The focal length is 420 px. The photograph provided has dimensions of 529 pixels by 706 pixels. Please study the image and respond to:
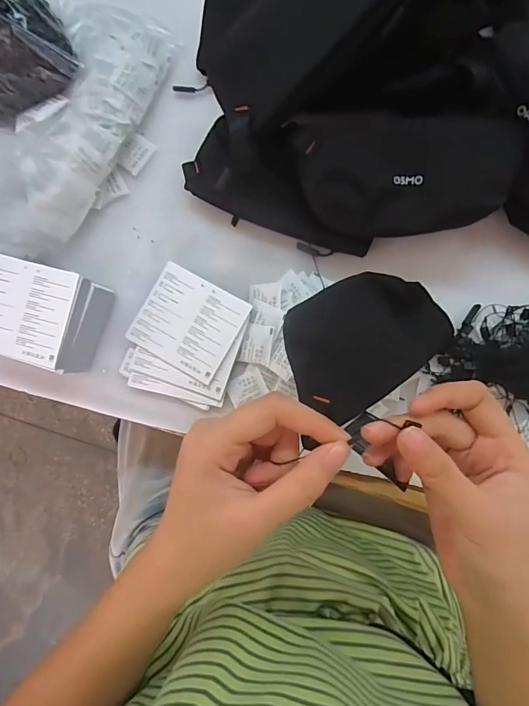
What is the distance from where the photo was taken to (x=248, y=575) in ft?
1.129

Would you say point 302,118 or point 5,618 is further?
point 5,618

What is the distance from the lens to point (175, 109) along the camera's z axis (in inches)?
18.27

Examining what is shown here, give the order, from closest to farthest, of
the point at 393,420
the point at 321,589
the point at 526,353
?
the point at 393,420, the point at 321,589, the point at 526,353

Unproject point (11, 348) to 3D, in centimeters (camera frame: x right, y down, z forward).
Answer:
(-23.5, -0.4, 39.1)

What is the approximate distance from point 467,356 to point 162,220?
1.115ft

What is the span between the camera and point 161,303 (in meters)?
0.427

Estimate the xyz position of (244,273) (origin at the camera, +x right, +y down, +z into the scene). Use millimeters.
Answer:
(-21, -82, 436)

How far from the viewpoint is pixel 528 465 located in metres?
0.224

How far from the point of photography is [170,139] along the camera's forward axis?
1.509 feet

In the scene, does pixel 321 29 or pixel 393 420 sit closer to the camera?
pixel 393 420

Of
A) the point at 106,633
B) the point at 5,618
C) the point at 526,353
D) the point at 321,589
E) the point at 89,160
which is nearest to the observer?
the point at 106,633

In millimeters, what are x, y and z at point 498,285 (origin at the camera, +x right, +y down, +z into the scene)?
(231, -66, 415)

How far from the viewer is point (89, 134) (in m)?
0.427

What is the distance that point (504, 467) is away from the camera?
225 mm

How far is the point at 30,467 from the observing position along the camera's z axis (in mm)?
1233

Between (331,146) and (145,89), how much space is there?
0.230 meters

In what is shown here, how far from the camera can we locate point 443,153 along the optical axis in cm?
36.0

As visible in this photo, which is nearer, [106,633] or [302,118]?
[106,633]

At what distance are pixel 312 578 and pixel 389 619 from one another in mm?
74

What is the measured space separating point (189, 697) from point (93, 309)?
326mm

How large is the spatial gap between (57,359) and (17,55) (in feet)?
1.012

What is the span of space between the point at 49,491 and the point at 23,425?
21.5cm
